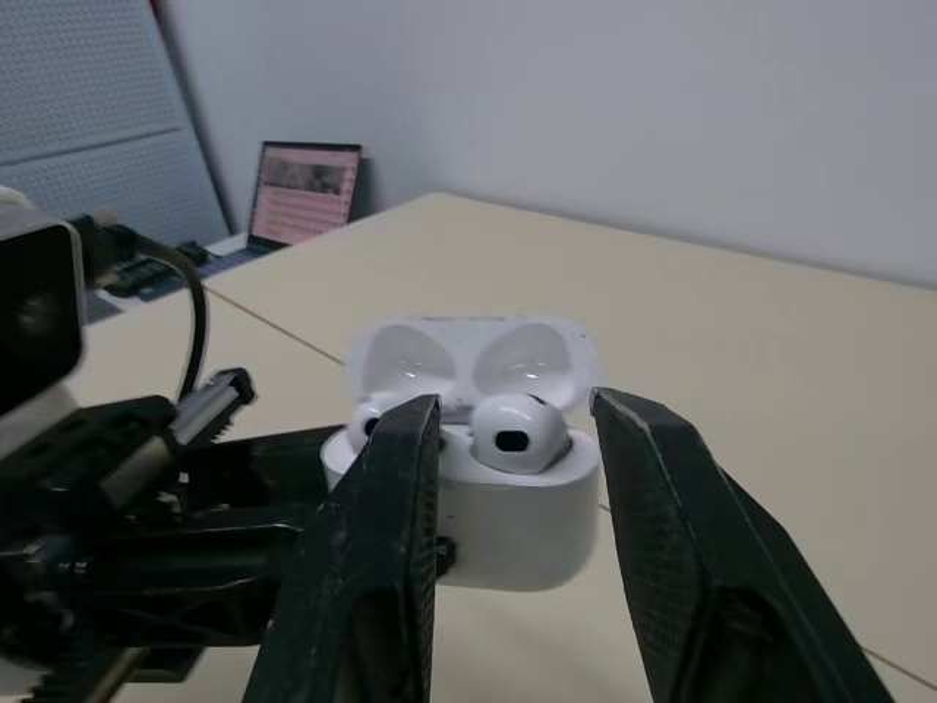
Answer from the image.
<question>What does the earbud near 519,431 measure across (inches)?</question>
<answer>0.7 in</answer>
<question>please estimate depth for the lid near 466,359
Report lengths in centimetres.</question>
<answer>11.1 cm</answer>
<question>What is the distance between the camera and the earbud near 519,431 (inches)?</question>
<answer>3.9 in</answer>
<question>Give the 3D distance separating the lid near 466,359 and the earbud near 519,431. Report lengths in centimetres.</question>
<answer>1.9 cm</answer>
